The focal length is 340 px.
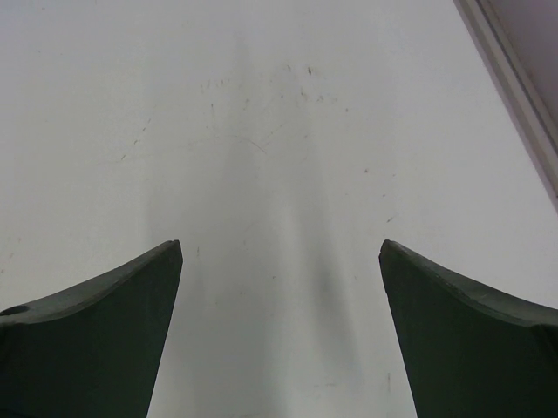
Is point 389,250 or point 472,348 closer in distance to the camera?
point 472,348

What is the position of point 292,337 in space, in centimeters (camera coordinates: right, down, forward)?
(1.0, 9.8, 25.0)

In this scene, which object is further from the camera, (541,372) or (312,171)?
(312,171)

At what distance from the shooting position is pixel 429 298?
0.10m

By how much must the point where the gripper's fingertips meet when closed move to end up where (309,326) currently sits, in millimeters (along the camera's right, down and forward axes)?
(24, 73, 102)

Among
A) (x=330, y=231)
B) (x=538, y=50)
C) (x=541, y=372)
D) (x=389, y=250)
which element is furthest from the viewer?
(x=538, y=50)

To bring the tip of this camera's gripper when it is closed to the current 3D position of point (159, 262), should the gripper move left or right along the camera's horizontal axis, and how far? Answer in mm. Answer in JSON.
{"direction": "left", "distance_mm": 43}

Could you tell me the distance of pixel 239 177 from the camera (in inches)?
12.07

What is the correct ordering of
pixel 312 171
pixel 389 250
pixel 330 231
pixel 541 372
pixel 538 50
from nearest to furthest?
pixel 541 372, pixel 389 250, pixel 330 231, pixel 312 171, pixel 538 50

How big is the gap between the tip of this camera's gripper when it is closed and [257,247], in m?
0.13

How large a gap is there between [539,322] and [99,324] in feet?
0.32

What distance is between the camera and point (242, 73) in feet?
1.17

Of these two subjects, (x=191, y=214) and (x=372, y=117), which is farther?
(x=372, y=117)

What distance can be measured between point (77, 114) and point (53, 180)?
79 millimetres

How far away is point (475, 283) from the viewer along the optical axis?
9.4 centimetres

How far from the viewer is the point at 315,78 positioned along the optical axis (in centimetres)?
34.4

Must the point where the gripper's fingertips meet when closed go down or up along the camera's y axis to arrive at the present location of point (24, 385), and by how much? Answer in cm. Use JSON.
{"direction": "down", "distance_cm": 1.6}

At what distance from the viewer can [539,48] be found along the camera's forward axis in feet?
1.09

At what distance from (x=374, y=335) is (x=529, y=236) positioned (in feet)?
0.49

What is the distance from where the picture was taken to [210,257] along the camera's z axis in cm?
27.9

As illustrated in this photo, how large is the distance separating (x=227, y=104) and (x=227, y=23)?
4.68 inches

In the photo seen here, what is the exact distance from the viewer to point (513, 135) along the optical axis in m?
0.30

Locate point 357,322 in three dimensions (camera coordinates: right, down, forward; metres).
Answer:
(0.059, 0.087, 0.250)

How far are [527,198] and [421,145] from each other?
95mm

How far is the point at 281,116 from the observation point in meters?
0.33

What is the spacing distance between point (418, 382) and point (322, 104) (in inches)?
10.74

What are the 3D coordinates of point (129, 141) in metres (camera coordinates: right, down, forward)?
(-0.147, -0.063, 0.334)
